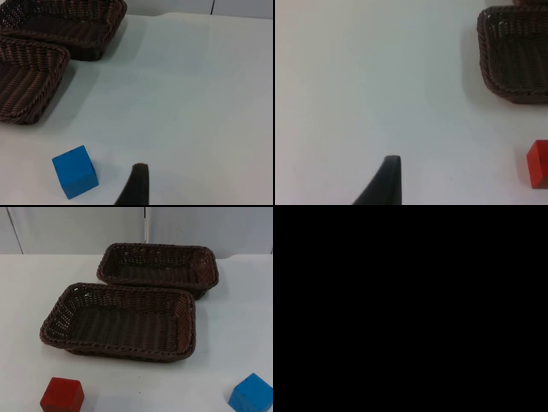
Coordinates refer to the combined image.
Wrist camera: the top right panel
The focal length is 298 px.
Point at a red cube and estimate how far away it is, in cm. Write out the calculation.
Location: (546, 163)
Endpoints: (544, 140), (544, 188)
Size in the image = 188 - 140 = 48 px
True size ≈ 6.2 cm
Depth = focal length * true size / size in the image = 298 * 6.2 / 48 = 38.5 cm
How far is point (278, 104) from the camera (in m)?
0.51
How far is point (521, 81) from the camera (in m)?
0.48
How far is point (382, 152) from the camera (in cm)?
44.2
